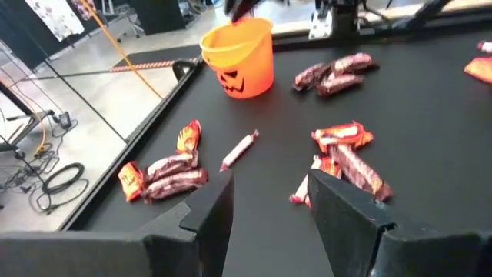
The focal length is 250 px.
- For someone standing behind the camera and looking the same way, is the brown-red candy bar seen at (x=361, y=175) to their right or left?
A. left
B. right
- B
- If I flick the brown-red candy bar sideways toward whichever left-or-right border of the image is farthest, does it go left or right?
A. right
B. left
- B
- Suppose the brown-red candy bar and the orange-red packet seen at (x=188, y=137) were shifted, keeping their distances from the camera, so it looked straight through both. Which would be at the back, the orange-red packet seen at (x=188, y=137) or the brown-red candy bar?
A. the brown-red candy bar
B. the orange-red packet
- B
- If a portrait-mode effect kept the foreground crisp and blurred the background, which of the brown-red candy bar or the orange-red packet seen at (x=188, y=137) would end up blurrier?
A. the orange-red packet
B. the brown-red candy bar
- A
